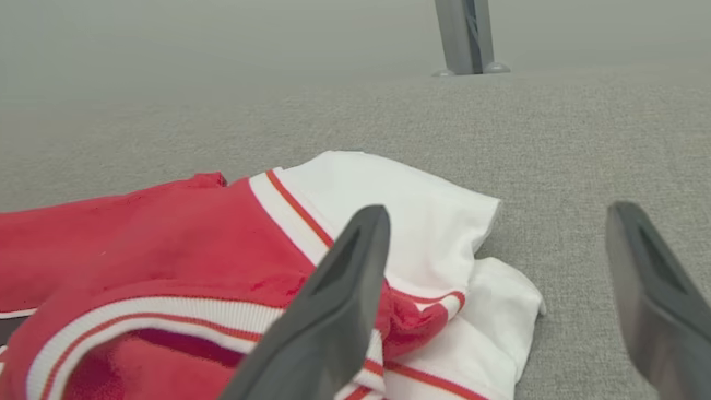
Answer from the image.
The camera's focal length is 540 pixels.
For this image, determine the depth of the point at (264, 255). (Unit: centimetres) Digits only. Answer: 23.6
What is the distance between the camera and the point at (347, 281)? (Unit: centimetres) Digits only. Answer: 8.8
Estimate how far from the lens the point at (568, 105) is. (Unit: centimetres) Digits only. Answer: 35.0
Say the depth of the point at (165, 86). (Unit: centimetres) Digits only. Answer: 86.8
